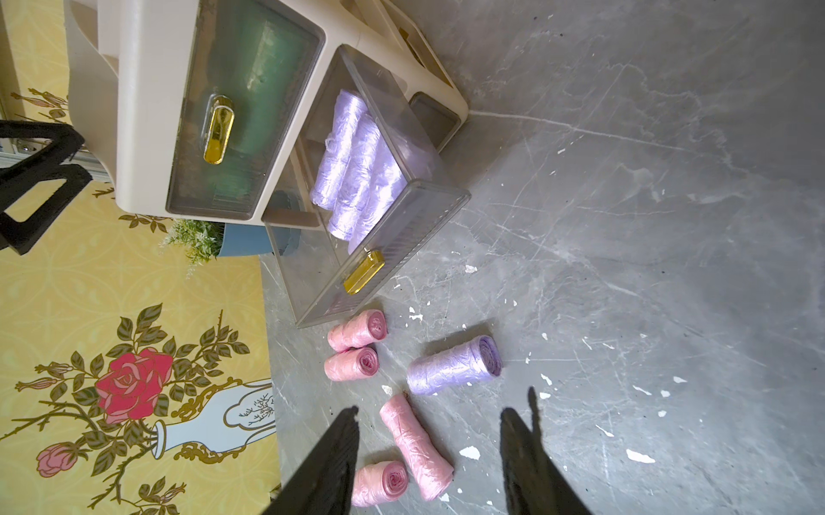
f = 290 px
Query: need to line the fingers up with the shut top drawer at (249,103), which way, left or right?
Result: left
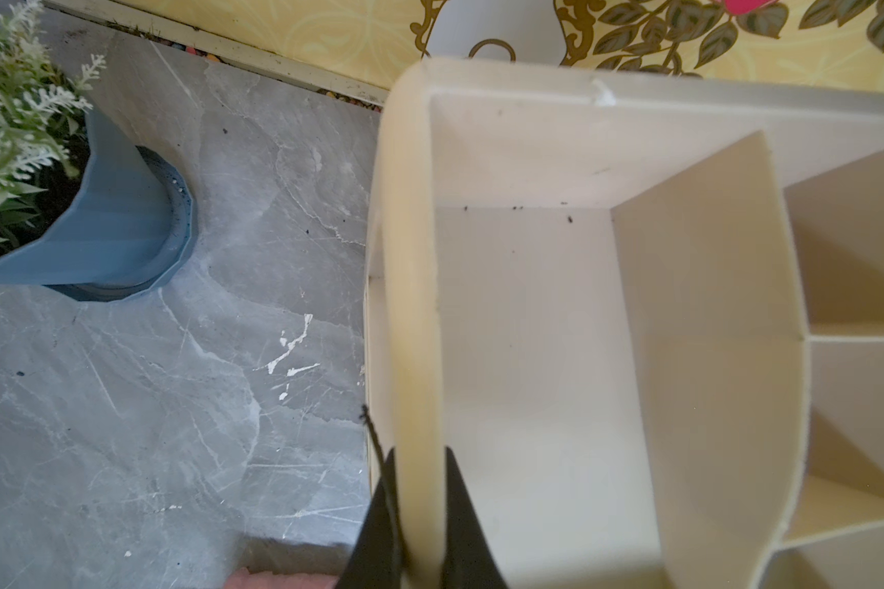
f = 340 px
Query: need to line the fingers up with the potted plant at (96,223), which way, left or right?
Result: left
